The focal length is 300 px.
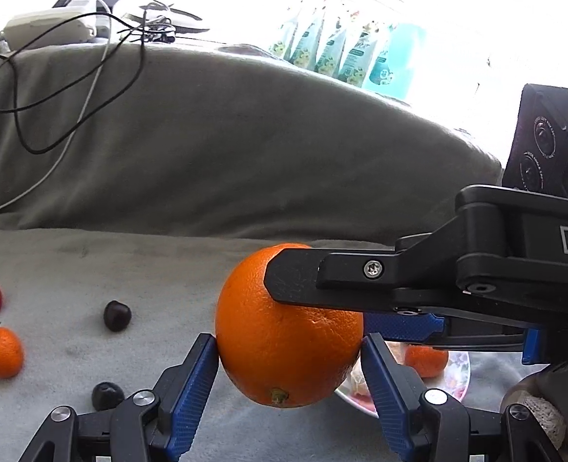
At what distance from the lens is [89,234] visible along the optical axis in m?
0.273

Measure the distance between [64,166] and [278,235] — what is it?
0.281 m

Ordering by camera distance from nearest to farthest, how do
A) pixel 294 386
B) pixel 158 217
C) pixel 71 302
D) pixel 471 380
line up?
pixel 294 386 < pixel 71 302 < pixel 471 380 < pixel 158 217

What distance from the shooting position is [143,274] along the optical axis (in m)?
0.258

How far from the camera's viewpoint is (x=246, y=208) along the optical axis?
363 millimetres

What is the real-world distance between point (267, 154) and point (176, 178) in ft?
0.346

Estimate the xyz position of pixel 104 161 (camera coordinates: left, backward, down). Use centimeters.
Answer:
(19.1, -27.6, -7.9)

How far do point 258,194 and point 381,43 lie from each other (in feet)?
1.865

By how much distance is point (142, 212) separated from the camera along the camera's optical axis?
32.2 cm

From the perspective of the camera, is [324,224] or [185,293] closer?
[185,293]

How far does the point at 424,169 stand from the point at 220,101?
0.294 metres

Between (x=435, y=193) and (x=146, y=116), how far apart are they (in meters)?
0.413

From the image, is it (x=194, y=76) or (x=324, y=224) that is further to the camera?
(x=324, y=224)

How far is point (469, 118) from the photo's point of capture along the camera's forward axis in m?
1.271

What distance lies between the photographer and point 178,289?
10.12 inches

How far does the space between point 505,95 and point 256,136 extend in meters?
1.674

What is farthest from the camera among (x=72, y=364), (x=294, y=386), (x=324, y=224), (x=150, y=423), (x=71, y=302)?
(x=324, y=224)

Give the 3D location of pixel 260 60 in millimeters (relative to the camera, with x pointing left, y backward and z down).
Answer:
(25, -279, -180)

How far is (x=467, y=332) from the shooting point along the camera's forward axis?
12.5cm

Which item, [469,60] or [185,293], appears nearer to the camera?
[185,293]

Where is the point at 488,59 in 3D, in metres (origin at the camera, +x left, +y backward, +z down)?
(-1.025, -1.085, -0.914)

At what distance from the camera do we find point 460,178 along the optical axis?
42.1cm

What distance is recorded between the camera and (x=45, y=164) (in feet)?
0.845
